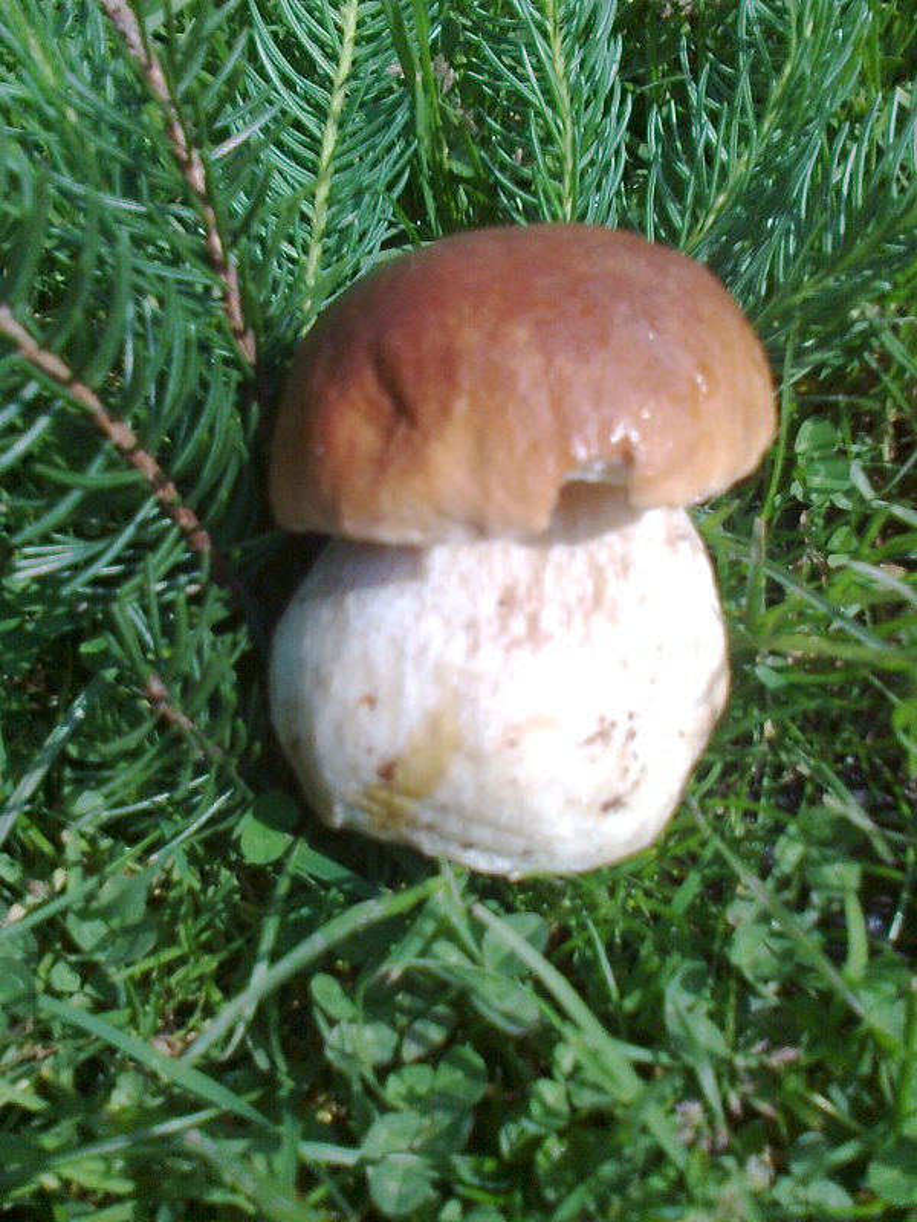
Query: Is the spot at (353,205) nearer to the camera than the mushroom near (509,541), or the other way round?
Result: the mushroom near (509,541)
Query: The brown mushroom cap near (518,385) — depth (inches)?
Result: ~8.7in
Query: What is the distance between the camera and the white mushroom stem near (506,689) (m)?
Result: ~0.239m
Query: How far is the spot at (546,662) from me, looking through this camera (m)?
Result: ~0.241m
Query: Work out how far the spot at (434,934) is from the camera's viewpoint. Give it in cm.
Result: ~25.6cm
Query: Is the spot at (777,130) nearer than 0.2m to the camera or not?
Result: no
